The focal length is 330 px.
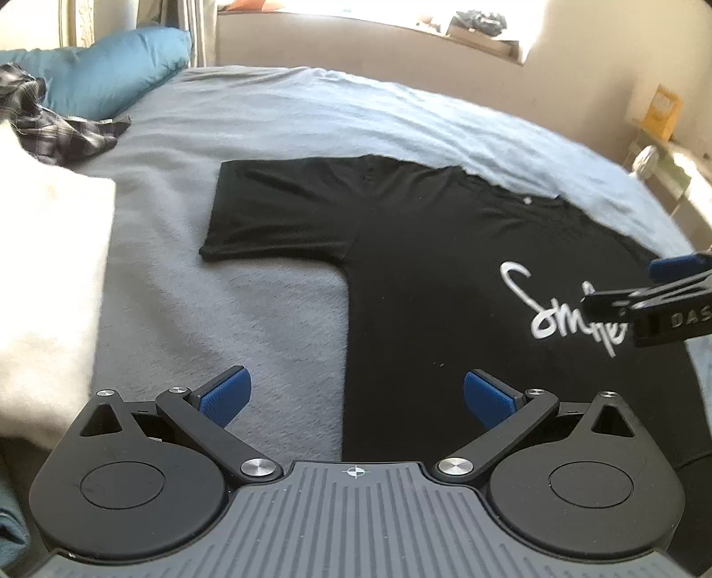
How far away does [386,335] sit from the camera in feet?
0.76

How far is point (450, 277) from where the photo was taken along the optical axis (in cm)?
27.9

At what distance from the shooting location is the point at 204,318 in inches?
8.55

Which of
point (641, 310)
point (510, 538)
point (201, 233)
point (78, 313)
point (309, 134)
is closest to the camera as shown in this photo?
point (510, 538)

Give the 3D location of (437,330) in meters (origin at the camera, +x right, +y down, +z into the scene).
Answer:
(0.059, 0.030, 0.241)

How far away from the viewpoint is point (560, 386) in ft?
0.73

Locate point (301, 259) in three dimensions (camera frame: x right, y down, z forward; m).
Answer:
(-0.046, -0.025, 0.267)

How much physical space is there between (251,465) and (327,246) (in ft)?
0.74

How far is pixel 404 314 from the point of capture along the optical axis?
24.5 centimetres

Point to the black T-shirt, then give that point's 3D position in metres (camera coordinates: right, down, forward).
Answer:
(423, 249), at (0.060, -0.038, 0.296)

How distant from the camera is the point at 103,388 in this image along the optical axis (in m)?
0.17

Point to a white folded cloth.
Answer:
(49, 283)

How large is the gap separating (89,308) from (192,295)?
0.281 feet

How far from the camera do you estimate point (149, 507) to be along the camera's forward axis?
0.138 ft

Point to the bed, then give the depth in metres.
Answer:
(249, 311), 0.228 metres

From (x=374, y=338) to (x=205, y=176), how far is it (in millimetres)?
264

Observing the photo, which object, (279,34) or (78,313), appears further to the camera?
(279,34)

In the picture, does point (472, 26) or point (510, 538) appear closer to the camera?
point (510, 538)

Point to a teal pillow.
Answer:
[111, 66]

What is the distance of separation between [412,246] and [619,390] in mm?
246

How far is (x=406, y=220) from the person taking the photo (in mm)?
319

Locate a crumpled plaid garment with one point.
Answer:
(57, 125)
